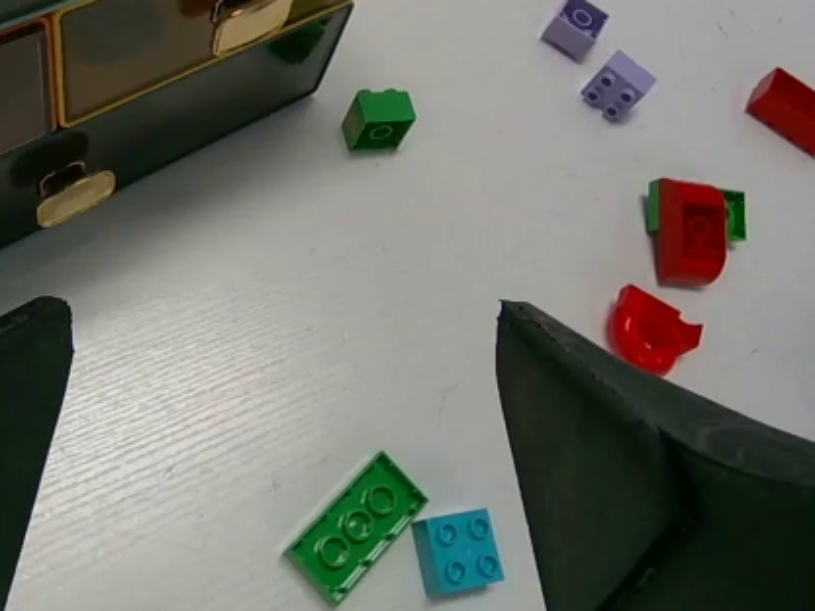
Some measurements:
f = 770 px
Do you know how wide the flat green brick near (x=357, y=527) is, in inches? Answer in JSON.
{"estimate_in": 1.4}
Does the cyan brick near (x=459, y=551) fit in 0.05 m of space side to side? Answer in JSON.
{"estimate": true}
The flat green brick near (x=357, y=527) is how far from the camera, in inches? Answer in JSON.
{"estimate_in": 13.7}
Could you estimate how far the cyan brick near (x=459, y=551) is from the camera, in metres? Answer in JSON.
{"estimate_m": 0.344}
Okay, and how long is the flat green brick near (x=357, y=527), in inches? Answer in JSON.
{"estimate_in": 2.6}
